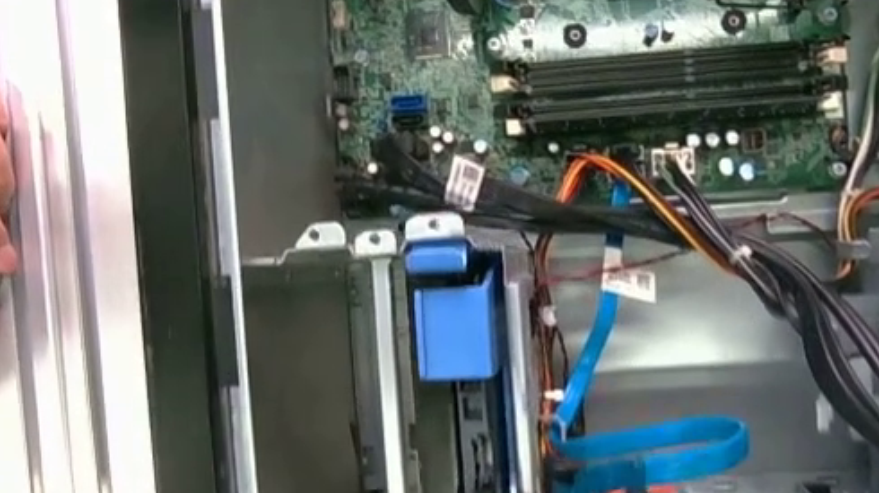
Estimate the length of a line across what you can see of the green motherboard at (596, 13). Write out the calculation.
True size ~ 24.5 cm
Endpoints: (330, 13), (844, 13)
Apparent size = 844 - 330 = 514 px
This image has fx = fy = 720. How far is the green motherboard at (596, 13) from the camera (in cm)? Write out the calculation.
Distance = focal length * true size / apparent size = 720 * 24.5 / 514 = 34.3 cm
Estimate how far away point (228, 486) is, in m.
0.20
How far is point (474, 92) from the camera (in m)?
0.35
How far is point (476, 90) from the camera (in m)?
0.35
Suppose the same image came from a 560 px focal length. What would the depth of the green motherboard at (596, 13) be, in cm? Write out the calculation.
Distance = focal length * true size / apparent size = 560 * 24.5 / 514 = 26.7 cm
